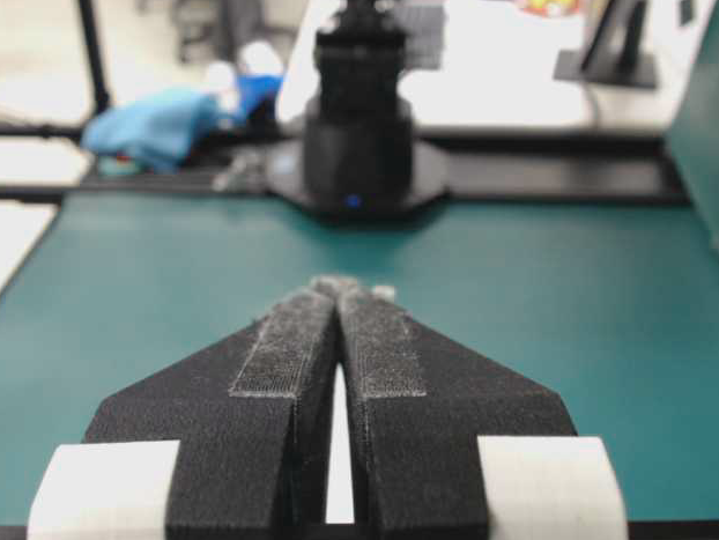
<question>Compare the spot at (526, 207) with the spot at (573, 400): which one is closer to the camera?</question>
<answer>I'd say the spot at (573, 400).</answer>
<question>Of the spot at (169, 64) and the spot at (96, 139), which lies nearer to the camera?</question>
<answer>Closer: the spot at (96, 139)</answer>
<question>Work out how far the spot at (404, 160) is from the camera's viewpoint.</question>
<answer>It's 29.2 in away.</answer>
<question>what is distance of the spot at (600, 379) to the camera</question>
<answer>22.2 in or so.</answer>
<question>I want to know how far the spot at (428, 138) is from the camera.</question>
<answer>Somewhere near 36.4 in.</answer>
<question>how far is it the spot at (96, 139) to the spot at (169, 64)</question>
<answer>I get 93.7 in.</answer>
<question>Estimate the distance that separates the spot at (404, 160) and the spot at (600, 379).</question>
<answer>Looks like 11.6 in.</answer>
